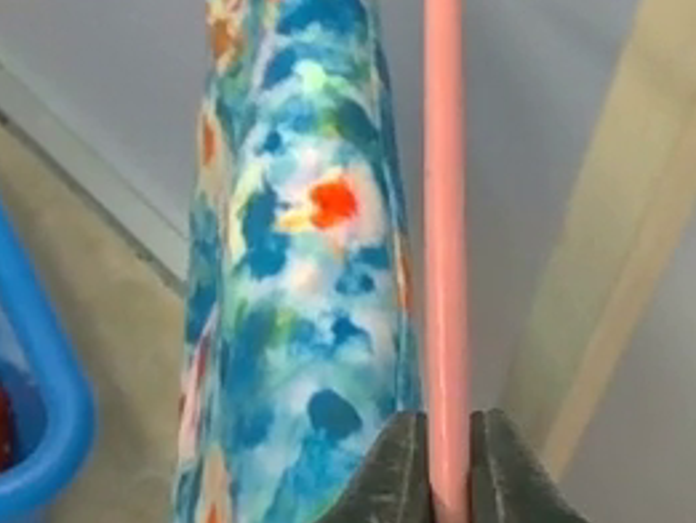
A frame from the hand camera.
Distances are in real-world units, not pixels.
> Tell me the distance between the spot at pixel [540, 153] and the spot at pixel [124, 44]. Use a full sentence.
Measured in 3D, the distance from the spot at pixel [540, 153] to the spot at pixel [124, 44] is 30.0 cm.
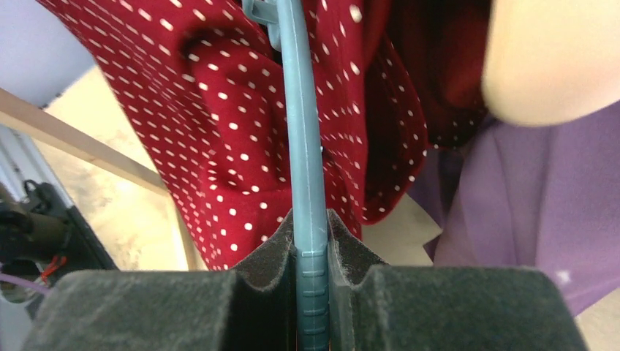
> Tell me the distance between the spot at pixel [357, 254] and the spot at pixel [74, 137]. Use a full sentence.
Measured in 3D, the distance from the spot at pixel [357, 254] to the spot at pixel [74, 137] is 33.2 cm.
